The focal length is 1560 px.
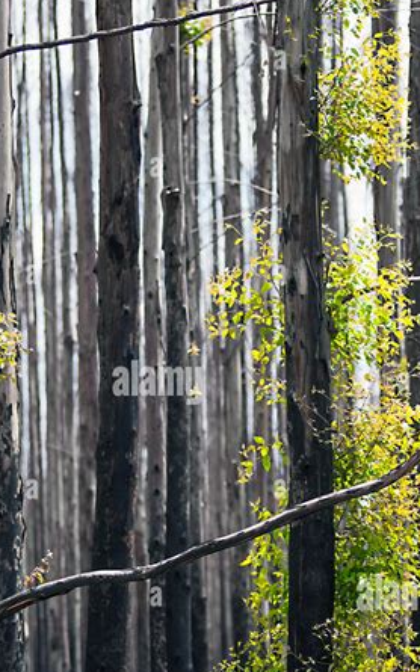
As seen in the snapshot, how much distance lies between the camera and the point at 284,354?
10242 millimetres

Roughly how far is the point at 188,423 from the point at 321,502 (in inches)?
282

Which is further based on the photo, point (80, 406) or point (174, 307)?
point (80, 406)

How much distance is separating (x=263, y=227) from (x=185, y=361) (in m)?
4.36

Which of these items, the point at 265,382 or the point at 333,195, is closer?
the point at 265,382

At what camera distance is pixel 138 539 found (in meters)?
24.5

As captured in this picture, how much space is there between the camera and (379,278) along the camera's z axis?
1057 centimetres

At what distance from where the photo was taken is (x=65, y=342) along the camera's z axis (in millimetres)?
25031

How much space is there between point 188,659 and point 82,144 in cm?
770

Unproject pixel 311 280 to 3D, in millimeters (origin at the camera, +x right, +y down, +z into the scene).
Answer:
(661, -361, 10165)

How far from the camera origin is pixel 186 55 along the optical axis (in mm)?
18285

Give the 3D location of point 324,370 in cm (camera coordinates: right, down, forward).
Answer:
(74, 23, 1012)

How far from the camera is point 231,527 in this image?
22686 mm

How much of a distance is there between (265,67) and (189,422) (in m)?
5.80

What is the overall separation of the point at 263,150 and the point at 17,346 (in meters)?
11.6

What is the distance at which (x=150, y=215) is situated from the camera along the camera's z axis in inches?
689

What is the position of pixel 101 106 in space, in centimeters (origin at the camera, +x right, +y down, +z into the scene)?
(-88, -187, 1279)

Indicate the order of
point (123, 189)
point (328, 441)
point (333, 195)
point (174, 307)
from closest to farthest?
point (328, 441), point (123, 189), point (174, 307), point (333, 195)

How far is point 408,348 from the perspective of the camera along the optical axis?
14.0 meters

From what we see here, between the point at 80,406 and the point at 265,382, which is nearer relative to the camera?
the point at 265,382

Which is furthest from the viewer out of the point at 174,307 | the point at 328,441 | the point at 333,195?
the point at 333,195

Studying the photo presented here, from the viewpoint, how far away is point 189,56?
1944cm

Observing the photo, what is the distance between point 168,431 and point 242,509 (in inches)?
266
